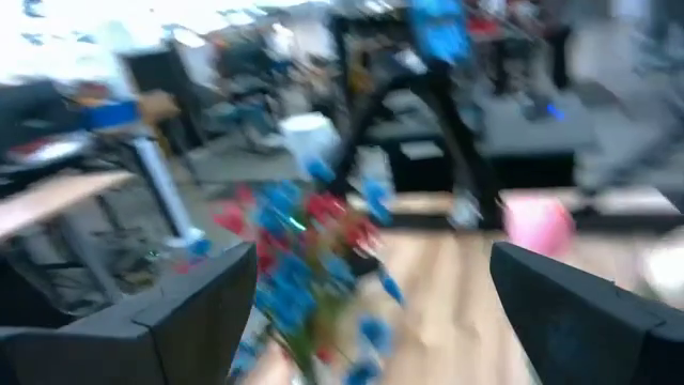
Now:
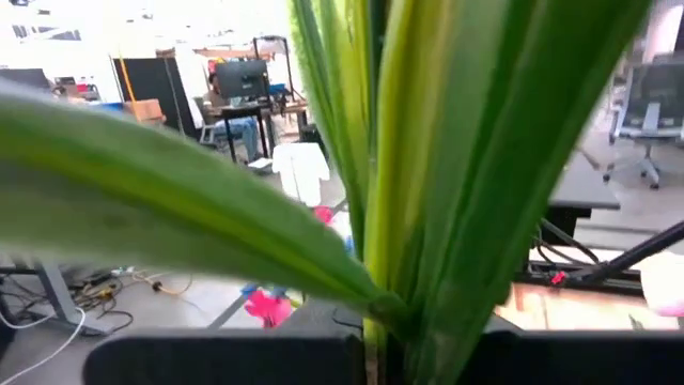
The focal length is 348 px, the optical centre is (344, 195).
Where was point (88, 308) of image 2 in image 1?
[132, 293]
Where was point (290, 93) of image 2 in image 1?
[292, 64]
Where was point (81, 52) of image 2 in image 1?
[90, 54]
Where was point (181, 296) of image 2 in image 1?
hidden
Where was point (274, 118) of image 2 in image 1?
[279, 91]
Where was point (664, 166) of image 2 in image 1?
out of view
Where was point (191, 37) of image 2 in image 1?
[191, 24]
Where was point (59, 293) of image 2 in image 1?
[104, 281]
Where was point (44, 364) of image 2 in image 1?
hidden
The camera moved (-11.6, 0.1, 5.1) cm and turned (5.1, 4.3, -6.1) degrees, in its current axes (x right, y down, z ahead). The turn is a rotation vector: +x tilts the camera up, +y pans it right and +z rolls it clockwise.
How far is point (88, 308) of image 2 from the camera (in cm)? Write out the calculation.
Same point in image 1: (132, 293)
Lens distortion: small
Without the rotation = (132, 293) rotated by (-5.1, -4.3, 6.1) degrees = (76, 307)
Parallax in x = 76 - 88 = -12 px
Pixels from centre = 76 - 344 = -268 px
Depth = (focal length * move right - pixels from centre * move ahead) / parallax = (348 * (-11.6) - (-268) * 5.1) / (-12) = (-4036.8 - (-1366.8)) / (-12) = -2670 / (-12) = 222.5 cm
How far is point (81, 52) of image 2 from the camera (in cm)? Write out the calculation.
Same point in image 1: (90, 54)
Lens distortion: small
Without the rotation = (90, 54) rotated by (-5.1, -4.3, 6.1) degrees = (73, 54)
Parallax in x = 73 - 81 = -8 px, too small to triangulate
Estimated depth: about 387.6 cm
